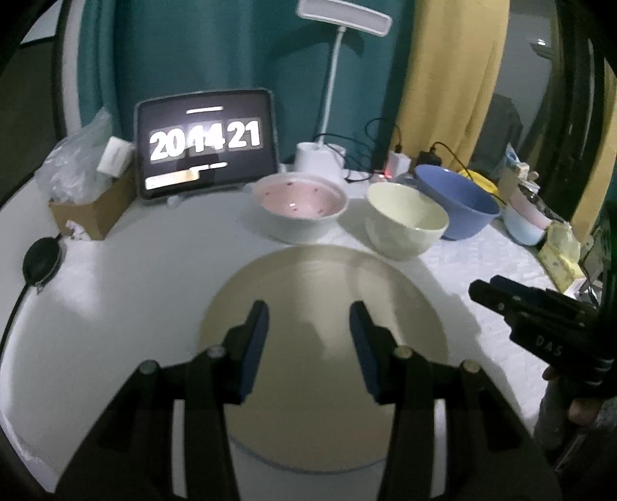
Comparing the spot at <444, 102> with the spot at <340, 404>, the object at greater depth is the spot at <444, 102>.
The distance from the camera to the spot at <290, 94> is 368 millimeters.
A string stretched from the spot at <111, 325> to the spot at <398, 224> would measure 325 millimeters.
